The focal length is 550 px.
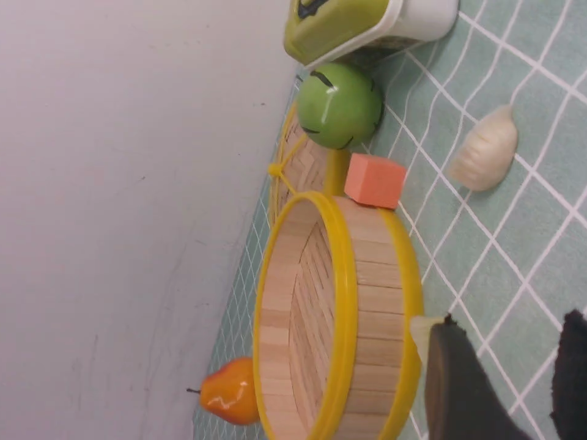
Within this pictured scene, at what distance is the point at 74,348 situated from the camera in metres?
0.943

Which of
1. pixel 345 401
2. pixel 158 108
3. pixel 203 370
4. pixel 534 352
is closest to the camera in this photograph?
pixel 534 352

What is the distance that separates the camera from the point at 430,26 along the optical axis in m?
0.403

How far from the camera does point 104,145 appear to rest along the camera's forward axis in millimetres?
786

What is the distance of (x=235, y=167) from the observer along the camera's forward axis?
847 mm

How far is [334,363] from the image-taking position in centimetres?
38.0

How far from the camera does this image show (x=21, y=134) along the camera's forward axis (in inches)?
29.72

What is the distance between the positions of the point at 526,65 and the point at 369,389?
0.232 m

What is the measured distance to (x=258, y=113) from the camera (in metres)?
0.810

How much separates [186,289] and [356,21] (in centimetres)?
63.4

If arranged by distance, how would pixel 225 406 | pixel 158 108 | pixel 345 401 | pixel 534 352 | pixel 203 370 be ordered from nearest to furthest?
pixel 534 352 → pixel 345 401 → pixel 225 406 → pixel 158 108 → pixel 203 370

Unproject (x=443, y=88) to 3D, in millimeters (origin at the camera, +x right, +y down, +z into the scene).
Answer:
(110, -96, 409)

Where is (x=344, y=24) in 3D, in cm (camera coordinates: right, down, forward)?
(3.9, -14.8, 42.4)

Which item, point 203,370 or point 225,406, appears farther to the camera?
point 203,370

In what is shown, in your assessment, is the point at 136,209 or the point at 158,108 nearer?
the point at 158,108

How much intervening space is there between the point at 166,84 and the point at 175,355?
0.495m

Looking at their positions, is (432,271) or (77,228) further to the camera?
(77,228)

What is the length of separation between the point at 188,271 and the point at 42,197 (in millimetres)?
250

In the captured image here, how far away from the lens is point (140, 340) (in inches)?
38.05

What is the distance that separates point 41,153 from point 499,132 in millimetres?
649

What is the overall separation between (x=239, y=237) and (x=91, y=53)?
1.162 ft

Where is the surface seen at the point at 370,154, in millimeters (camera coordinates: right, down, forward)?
(66, -56, 475)

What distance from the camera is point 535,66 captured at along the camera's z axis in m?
0.323
